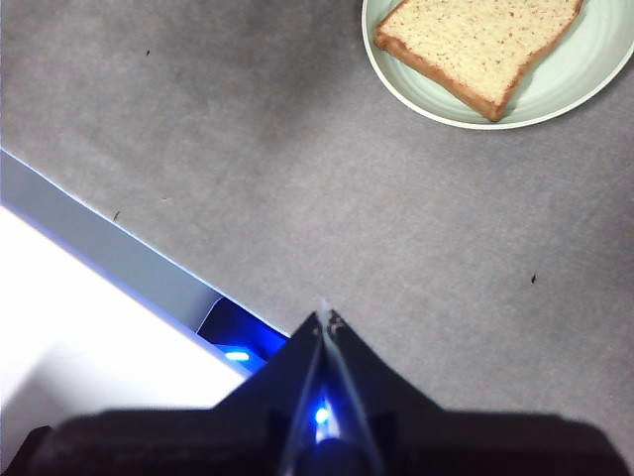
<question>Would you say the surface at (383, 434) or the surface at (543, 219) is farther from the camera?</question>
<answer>The surface at (543, 219)</answer>
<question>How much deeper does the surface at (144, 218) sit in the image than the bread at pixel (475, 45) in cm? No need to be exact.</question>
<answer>7 centimetres</answer>
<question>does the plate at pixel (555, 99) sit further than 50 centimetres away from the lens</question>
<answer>No</answer>
